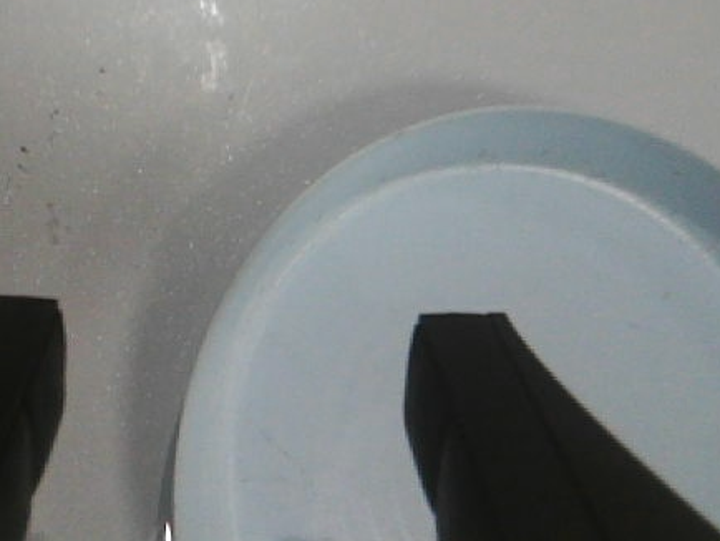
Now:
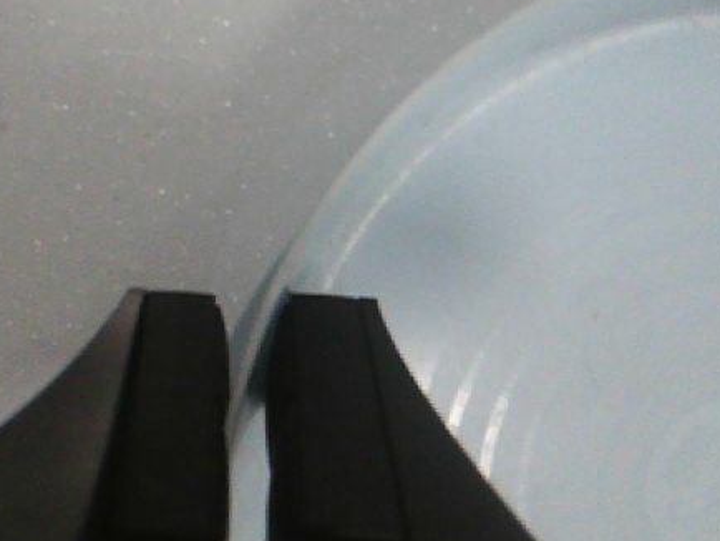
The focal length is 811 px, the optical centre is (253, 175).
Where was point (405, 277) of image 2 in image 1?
[312, 320]
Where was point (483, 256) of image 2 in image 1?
[360, 307]
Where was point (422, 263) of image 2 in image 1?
[322, 311]
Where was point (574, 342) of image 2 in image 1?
hidden
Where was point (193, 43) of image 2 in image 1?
[179, 181]
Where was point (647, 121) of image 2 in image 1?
[453, 224]
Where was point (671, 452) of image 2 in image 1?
hidden
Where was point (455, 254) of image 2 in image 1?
[342, 306]
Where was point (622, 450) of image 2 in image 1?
hidden
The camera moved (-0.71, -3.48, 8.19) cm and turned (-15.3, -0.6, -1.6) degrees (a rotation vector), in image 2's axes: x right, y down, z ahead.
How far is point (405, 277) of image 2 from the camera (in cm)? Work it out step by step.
Match in image 1: (312, 320)
Lens distortion: small
With the camera's turn undone = (312, 320) rotated by (15.3, 0.6, 1.6) degrees = (319, 103)
Shift in y = 103 - 277 = -174 px
Pixels from centre = 103 - 175 = -72 px
Depth = (focal length * move down - pixels from centre * move ahead) / shift = (811 * (-3.48) - (-72) * 8.19) / (-174) = (-2822.28 - (-589.68)) / (-174) = -2232.6 / (-174) = 12.8 cm
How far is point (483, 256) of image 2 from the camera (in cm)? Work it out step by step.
Match in image 1: (360, 307)
Lens distortion: small
With the camera's turn undone = (360, 307) rotated by (15.3, 0.6, 1.6) degrees = (367, 92)
Shift in y = 92 - 256 = -164 px
Pixels from centre = 92 - 175 = -83 px
Depth = (focal length * move down - pixels from centre * move ahead) / shift = (811 * (-3.48) - (-83) * 8.19) / (-164) = (-2822.28 - (-679.77)) / (-164) = -2142.51 / (-164) = 13.1 cm
